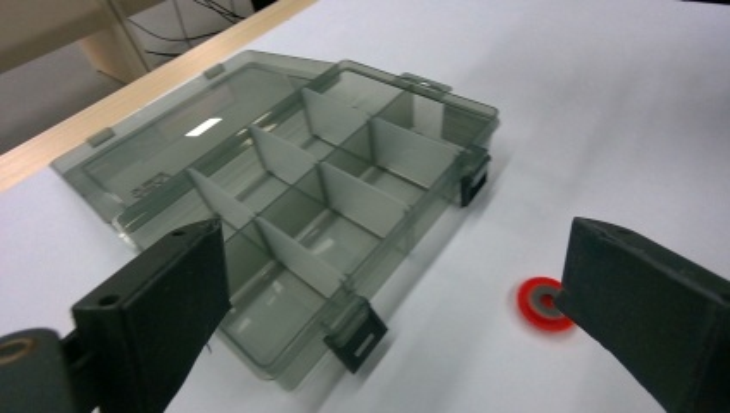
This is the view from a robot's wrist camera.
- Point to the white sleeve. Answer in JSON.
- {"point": null}
- depth of the grey box located at [319, 233]
(in m) A rough figure will do. Answer in JSON.
- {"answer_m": 0.23}
